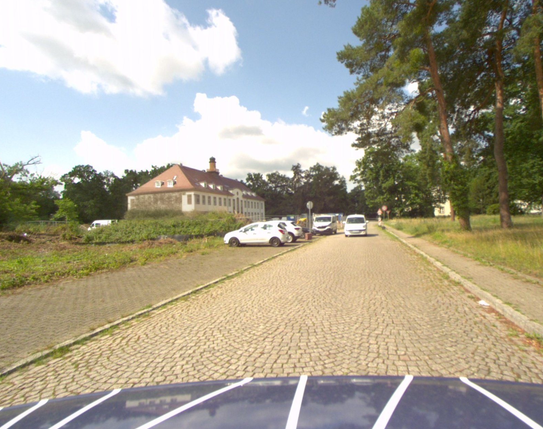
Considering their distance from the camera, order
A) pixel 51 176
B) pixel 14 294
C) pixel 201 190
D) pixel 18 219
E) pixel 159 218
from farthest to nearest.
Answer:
1. pixel 201 190
2. pixel 51 176
3. pixel 18 219
4. pixel 159 218
5. pixel 14 294

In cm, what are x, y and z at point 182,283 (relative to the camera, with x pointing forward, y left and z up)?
(914, 245, -197)

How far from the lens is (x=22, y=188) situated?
64080 mm

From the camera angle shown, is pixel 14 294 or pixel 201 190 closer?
pixel 14 294

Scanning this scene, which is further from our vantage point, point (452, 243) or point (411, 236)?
point (411, 236)

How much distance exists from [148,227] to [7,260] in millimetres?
12137

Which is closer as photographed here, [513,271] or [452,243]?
[513,271]

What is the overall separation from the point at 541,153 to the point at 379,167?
2798cm

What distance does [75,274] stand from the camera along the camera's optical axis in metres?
10.6

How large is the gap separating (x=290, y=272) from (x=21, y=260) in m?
18.1

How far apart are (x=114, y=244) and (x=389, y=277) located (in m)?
24.0

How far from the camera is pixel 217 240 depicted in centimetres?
2197

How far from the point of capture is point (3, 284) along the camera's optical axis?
8.66 meters

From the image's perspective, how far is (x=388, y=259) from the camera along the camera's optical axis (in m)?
11.4

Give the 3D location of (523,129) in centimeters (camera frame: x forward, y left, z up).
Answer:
(4077, -3605, 1213)

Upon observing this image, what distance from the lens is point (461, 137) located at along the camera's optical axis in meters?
23.2

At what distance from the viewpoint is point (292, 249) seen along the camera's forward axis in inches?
674

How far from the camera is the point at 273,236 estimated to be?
18341 mm

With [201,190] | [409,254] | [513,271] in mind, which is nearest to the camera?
[513,271]

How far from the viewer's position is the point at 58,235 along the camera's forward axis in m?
36.4

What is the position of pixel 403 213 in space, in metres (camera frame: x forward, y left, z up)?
(64.30, -28.83, 0.12)

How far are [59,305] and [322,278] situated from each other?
603 cm

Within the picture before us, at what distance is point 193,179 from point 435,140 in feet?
187
